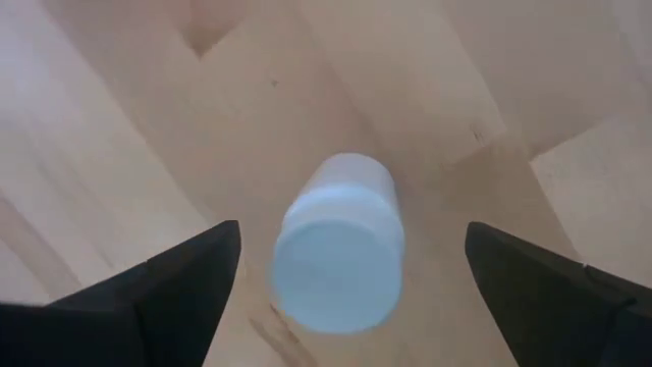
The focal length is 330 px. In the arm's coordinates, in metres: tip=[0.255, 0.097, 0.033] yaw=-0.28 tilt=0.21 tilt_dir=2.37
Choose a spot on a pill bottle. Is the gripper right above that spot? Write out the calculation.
Pill bottle: pixel (341, 245)
Spot straight below the gripper: (357, 239)
Gap right in the picture ≈ -0.002 m
Gap up in the picture ≈ 0.009 m
Picture right, in the arm's axes = (cos(yaw), sin(yaw)) = (cos(-0.28), sin(-0.28)) = (0.961, -0.276)
Picture up, in the arm's axes = (-sin(yaw), cos(yaw)) = (0.276, 0.961)
Move = gap right × picture right + gap up × picture up = -0.002 × (0.961, -0.276) + 0.009 × (0.276, 0.961) = (0.001, 0.009) m
Goal = tip + move = (0.255, 0.097) + (0.001, 0.009) = (0.256, 0.106) m
Distance to move = √(0.001² + 0.009²) = 0.009 m
Lined up (within 0.02 m)? 0.009 < 0.02, so yes
